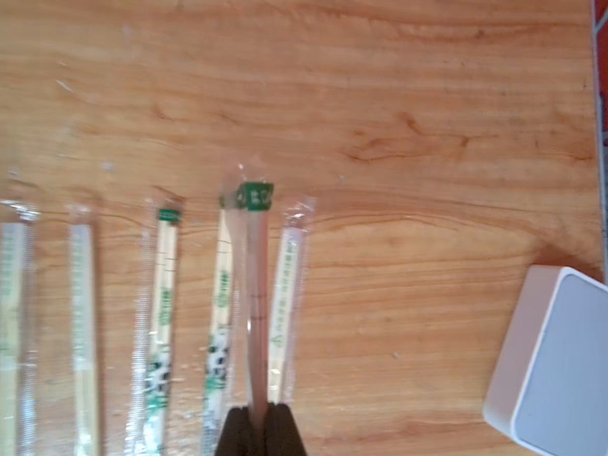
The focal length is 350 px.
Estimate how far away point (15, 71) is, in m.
0.196
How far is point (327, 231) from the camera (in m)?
0.215
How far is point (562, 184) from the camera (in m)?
0.236
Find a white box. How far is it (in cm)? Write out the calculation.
Position in the image: (579, 329)
Opposite edges: (539, 453), (597, 282)
Size in the image = √((597 − 539)² + (453 − 282)²) = 181 px
True size ≈ 10.3 cm
Distance from the camera = focal length × true size / size in the image = 350 × 10.3 / 181 = 19.9 cm
